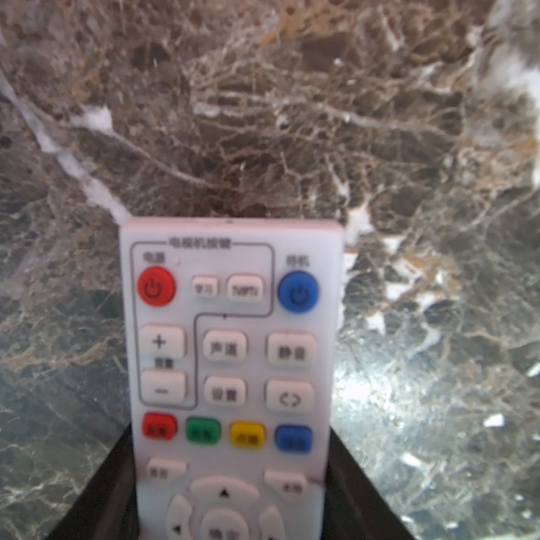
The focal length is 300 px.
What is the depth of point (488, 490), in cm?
10.4
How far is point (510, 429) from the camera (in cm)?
10.0
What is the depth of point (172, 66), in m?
0.083
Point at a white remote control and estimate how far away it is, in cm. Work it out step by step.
Pixel: (234, 285)
Edge pixels: (129, 378), (332, 378)
Size in pixels = 332 - 129 = 203 px
Physical size ≈ 4.5 cm
Depth = focal length * physical size / size in pixels = 300 * 4.5 / 203 = 6.7 cm
